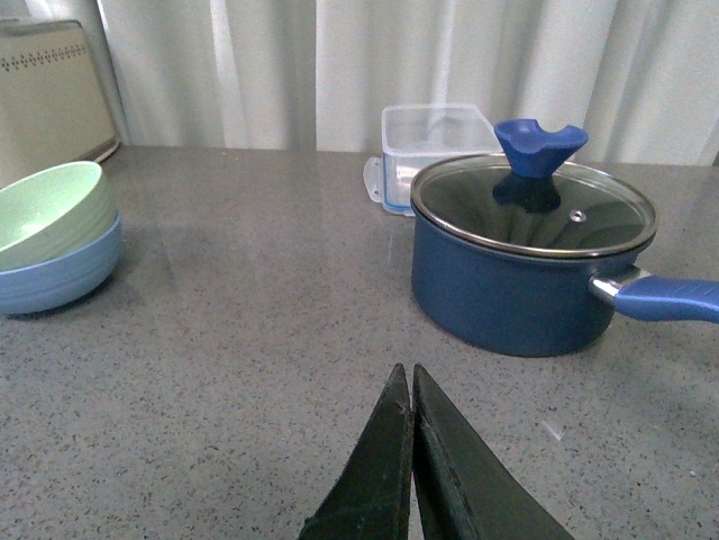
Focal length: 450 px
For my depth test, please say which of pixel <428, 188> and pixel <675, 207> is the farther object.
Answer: pixel <675, 207>
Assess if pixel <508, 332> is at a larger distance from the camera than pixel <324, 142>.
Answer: no
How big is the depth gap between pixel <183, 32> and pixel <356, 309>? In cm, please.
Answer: 27.6
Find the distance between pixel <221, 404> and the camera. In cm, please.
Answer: 27.3
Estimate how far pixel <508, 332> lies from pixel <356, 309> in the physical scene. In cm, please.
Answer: 11.7
